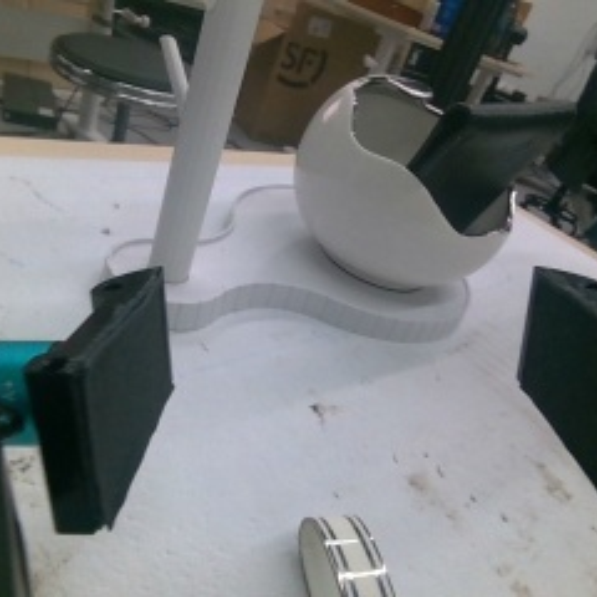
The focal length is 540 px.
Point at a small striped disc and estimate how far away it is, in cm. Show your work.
Pixel: (344, 558)
Endpoints: (299, 555), (381, 555)
Size in the image = 381 − 299 = 82 px
True size ≈ 2.6 cm
Distance from the camera = focal length × true size / size in the image = 540 × 2.6 / 82 = 17.1 cm
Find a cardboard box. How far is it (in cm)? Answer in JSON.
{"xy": [319, 48], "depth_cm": 246.7}
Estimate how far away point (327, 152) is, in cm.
28.6
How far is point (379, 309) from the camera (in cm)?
30.1
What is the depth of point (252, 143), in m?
2.619
